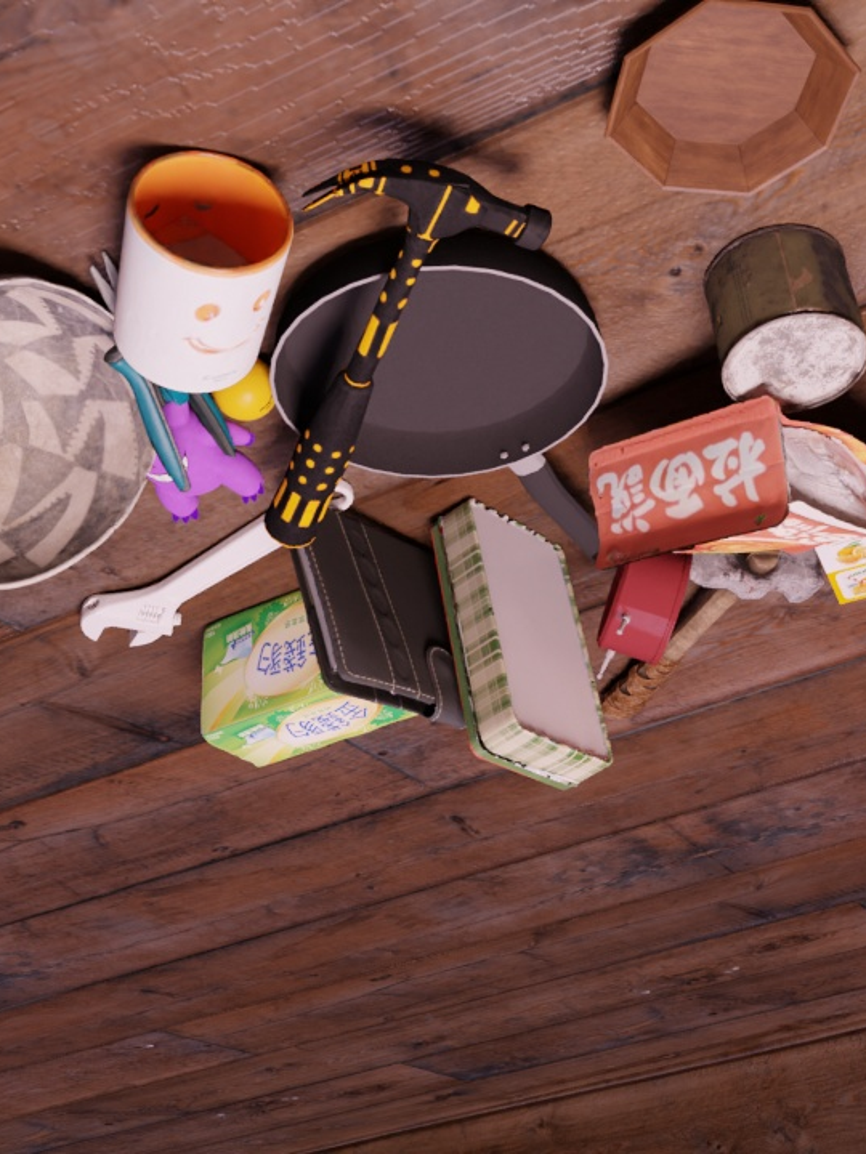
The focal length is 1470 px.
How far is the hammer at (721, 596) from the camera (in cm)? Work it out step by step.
Edges: (602, 697), (816, 556)
Physical size across the line of sight ≈ 22.1 cm
Size in the image = √((816 - 602)² + (697 - 556)²) = 256 px
Depth = focal length · physical size / size in the image = 1470 · 22.1 / 256 = 126.9 cm
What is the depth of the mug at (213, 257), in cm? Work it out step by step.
Edges: (196, 150), (196, 393)
Physical size across the line of sight ≈ 13.1 cm
Size in the image = 393 - 150 = 243 px
Depth = focal length · physical size / size in the image = 1470 · 13.1 / 243 = 79.2 cm
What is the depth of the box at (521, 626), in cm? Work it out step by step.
Edges: (477, 500), (545, 782)
Physical size across the line of sight ≈ 21.1 cm
Size in the image = √((545 - 477)² + (782 - 500)²) = 290 px
Depth = focal length · physical size / size in the image = 1470 · 21.1 / 290 = 107.0 cm
